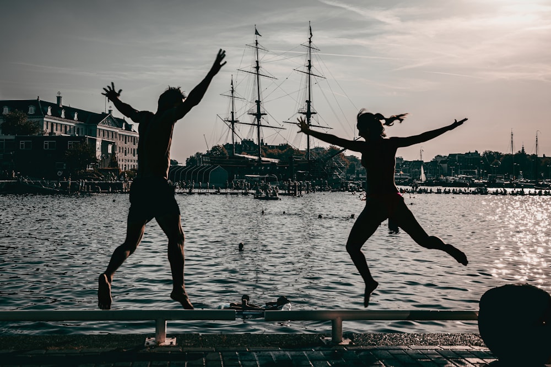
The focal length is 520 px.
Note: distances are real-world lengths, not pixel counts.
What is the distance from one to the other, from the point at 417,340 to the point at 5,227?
3680cm

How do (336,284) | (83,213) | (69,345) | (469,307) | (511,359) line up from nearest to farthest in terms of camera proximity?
(511,359) → (69,345) → (469,307) → (336,284) → (83,213)

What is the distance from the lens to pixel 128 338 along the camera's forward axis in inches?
234

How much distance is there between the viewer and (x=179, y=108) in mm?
5086

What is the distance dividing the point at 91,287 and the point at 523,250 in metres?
24.8

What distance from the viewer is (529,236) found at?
39.5 metres

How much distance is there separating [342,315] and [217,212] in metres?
50.6

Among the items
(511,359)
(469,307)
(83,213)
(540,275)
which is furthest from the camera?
(83,213)

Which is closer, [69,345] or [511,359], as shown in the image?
[511,359]

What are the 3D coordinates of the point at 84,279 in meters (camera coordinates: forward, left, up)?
(17.64, 6.51, -3.26)

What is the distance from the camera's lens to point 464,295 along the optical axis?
52.9 ft

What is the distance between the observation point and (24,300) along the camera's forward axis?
14195 millimetres

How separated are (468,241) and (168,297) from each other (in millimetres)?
24787

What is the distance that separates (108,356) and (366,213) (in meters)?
2.93

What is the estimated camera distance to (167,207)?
16.6ft

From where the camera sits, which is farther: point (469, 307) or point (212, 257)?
point (212, 257)

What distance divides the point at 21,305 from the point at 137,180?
415 inches

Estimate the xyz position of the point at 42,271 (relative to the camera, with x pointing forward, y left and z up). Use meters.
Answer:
(19.09, 8.57, -3.25)

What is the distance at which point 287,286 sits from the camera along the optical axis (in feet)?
56.0

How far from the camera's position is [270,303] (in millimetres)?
12969

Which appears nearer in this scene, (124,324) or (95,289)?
(124,324)

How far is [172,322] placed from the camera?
41.9ft

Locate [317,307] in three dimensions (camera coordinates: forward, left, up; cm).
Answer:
(1395, -113, -335)
